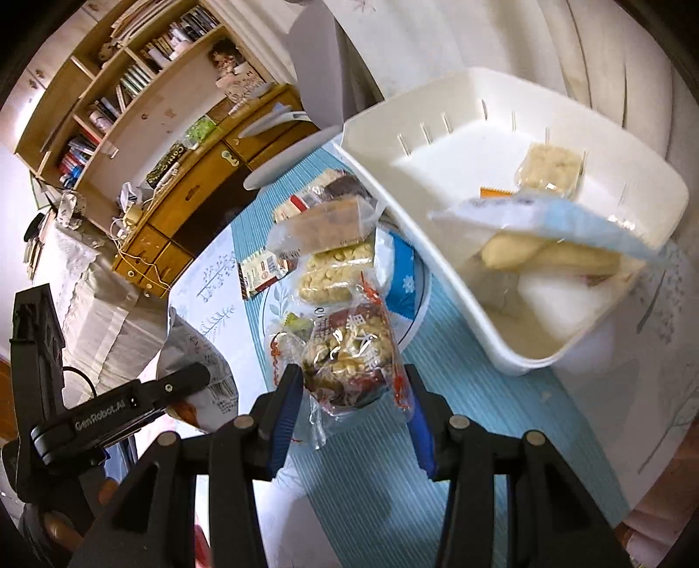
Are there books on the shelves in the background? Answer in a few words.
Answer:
Yes, there are.
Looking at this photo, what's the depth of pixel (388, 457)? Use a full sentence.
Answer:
The distance between the lens and pixel (388, 457) is 18.3cm.
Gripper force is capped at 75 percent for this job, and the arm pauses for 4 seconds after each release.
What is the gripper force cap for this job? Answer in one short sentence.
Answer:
The gripper force is capped at 75 percent.
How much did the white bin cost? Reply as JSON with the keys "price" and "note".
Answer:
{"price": null, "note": "The photo can't show what the bin cost."}
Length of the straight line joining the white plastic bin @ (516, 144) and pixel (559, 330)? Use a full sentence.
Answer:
A string stretched from the white plastic bin @ (516, 144) to pixel (559, 330) would measure 24.6cm.
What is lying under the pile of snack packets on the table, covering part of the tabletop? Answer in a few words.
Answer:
A blue cloth runner.
